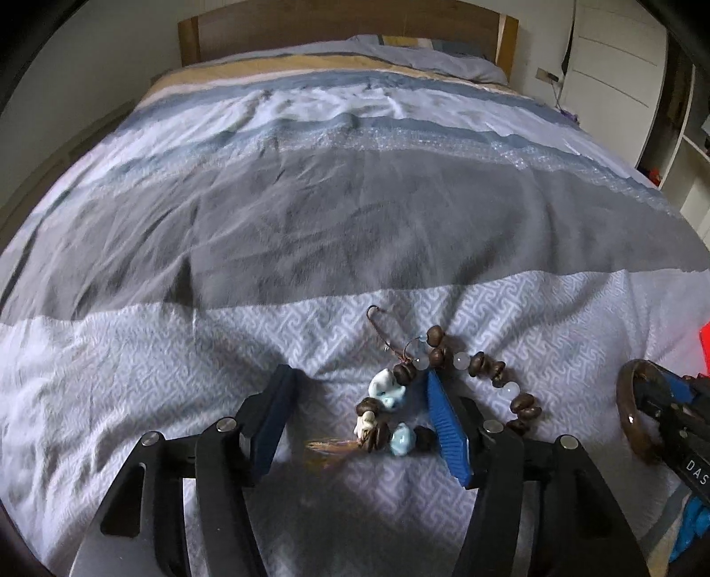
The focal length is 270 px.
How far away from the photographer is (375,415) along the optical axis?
0.274ft

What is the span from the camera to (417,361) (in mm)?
97

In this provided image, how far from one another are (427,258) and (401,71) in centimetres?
102.9

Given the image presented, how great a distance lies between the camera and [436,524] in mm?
63

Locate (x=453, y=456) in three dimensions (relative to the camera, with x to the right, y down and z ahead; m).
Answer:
(0.027, 0.045, 0.067)

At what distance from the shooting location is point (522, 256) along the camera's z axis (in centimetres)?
13.3

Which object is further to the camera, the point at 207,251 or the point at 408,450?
the point at 207,251

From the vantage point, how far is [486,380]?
0.304 ft

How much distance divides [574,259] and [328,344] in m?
0.16

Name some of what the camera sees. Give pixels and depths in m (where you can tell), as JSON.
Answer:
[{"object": "striped bedspread", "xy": [356, 213], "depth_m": 0.146}, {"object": "wooden headboard", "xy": [346, 27]}, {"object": "bangle", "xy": [631, 413]}]

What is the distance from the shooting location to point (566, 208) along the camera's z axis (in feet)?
0.58

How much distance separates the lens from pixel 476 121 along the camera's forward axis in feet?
1.06

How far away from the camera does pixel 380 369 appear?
0.09m

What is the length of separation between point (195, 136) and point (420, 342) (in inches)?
14.72

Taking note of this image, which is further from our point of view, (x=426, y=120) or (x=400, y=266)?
(x=426, y=120)

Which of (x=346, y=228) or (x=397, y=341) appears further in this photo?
(x=346, y=228)

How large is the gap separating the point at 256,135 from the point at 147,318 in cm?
22.8

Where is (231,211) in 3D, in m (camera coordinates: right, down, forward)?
(-0.080, -0.056, 0.150)
